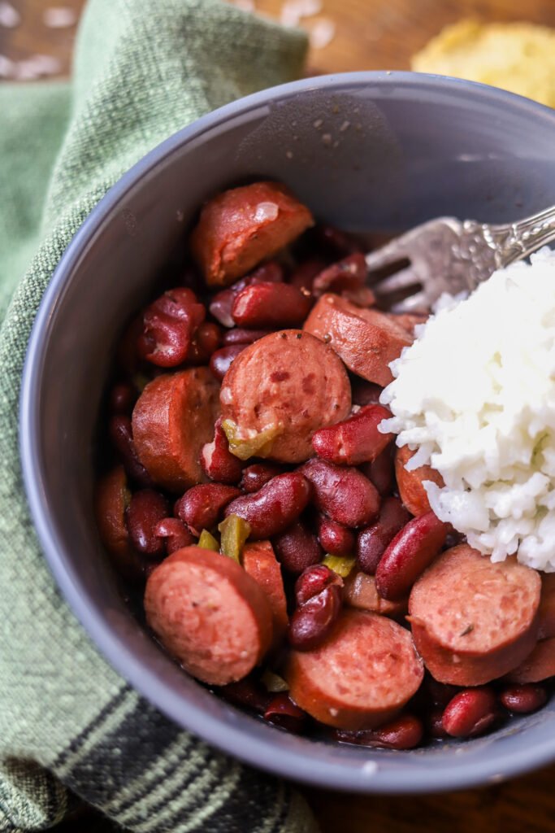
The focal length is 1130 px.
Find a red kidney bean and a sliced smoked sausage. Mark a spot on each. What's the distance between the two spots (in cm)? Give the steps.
Red kidney bean: pixel (409, 555), depth: about 23.7 cm
Sliced smoked sausage: pixel (357, 672), depth: about 23.4 cm
Difference across the image: about 2.7 cm
Depth difference = 23.7 - 23.4 = 0.3 cm
Straight-line distance = sqrt(difference across the image^2 + depth difference^2) = sqrt(2.7^2 + 0.3^2) = 2.7 cm
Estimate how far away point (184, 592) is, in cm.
22.8
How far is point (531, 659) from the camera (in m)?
0.241
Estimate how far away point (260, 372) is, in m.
0.249
